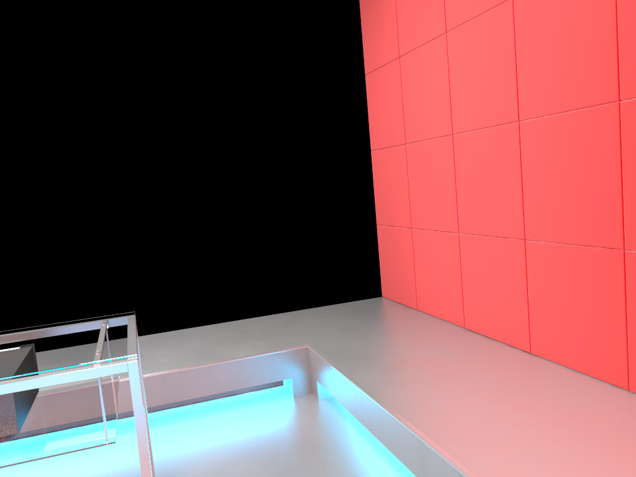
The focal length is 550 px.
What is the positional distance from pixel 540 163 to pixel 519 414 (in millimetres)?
993

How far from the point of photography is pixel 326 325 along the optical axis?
3.19 metres

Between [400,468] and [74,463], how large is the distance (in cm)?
134

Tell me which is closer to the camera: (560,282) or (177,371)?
(560,282)

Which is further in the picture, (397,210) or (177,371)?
(397,210)

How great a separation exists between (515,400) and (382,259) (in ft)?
6.10

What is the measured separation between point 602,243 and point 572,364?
0.52 m

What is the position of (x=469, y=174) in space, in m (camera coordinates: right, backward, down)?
(0.74, -2.67, -0.31)

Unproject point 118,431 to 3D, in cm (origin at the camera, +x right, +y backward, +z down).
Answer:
(-93, -257, 90)

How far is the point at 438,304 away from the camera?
3.09 meters

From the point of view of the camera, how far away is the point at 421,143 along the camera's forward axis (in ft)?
10.1

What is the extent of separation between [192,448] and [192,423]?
0.85 feet

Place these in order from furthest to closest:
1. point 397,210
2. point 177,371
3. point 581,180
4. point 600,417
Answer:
1. point 397,210
2. point 177,371
3. point 581,180
4. point 600,417

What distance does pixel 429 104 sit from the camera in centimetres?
295

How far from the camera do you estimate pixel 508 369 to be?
88.2 inches

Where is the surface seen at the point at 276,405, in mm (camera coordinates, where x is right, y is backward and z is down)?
(-203, -2708, 823)

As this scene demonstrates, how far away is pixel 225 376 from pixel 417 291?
50.2 inches

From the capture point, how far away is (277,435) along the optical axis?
93.8 inches

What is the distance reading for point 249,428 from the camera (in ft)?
8.14

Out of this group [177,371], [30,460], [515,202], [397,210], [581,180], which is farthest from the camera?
[397,210]

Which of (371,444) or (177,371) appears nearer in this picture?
(371,444)

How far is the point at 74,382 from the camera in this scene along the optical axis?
2548mm

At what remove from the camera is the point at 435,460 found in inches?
64.5
